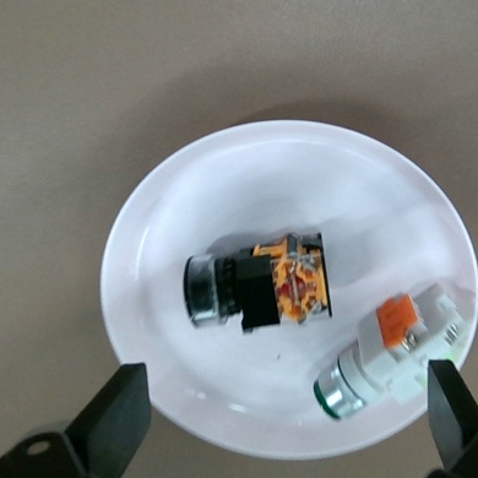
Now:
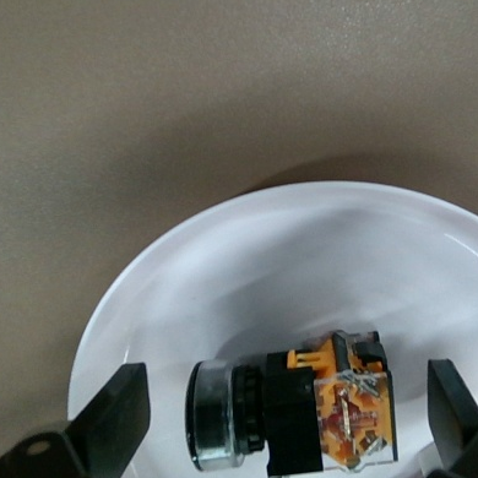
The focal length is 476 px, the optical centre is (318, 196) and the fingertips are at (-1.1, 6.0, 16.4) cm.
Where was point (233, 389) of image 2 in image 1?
[215, 272]
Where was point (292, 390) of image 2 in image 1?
[255, 268]
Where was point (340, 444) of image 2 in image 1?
[291, 306]
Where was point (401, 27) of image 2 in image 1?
[325, 9]
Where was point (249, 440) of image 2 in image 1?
[228, 305]
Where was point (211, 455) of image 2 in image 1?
[203, 315]
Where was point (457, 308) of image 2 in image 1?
[379, 213]
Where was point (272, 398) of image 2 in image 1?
[242, 274]
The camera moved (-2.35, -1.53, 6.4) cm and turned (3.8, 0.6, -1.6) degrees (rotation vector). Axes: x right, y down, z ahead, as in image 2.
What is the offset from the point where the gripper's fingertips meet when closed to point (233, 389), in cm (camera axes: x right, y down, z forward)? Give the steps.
Match in image 1: (215, 272)
Lens distortion: small
Corrected for the turn = (215, 272) rotated by (-3.8, -0.6, 1.6) degrees = (206, 302)
Disparity in y = 302 - 389 = -87 px
Pixels from centre = 302 - 196 = 106 px
Depth = (focal length * move down - pixels from centre * move ahead) / disparity = (476 * (-1.53) - 106 * 6.4) / (-87) = (-728.28 - 678.4) / (-87) = -1406.68 / (-87) = 16.2 cm
Right of the camera = (x - centre x) * depth / focal length = (233 - 318) * 16.2 / 476 = -2.9 cm
Down from the camera = (y - centre y) * depth / focal length = (389 - 196) * 16.2 / 476 = 6.6 cm
Offset = (right, down, depth) - fingertips = (-2.9, 6.6, 16.2) - (-1.1, 6.0, 16.4) = (-1.8, 0.6, -0.2) cm
If I closed now, would that point be between the fingertips? yes
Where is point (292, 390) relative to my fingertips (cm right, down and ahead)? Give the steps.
Match in image 1: (255, 268)
Lens distortion: small
Corrected for the turn = (255, 268) rotated by (-3.8, -0.6, 1.6) degrees = (247, 299)
Disparity in y = 299 - 390 = -91 px
Pixels from centre = 299 - 196 = 103 px
Depth = (focal length * move down - pixels from centre * move ahead) / disparity = (476 * (-1.53) - 103 * 6.4) / (-91) = (-728.28 - 659.2) / (-91) = -1387.48 / (-91) = 15.2 cm
Right of the camera = (x - centre x) * depth / focal length = (292 - 318) * 15.2 / 476 = -0.8 cm
Down from the camera = (y - centre y) * depth / focal length = (390 - 196) * 15.2 / 476 = 6.2 cm
Offset = (right, down, depth) - fingertips = (-0.8, 6.2, 15.2) - (-1.1, 6.0, 16.4) = (0.3, 0.2, -1.2) cm
If I closed now, would that point be between the fingertips? yes
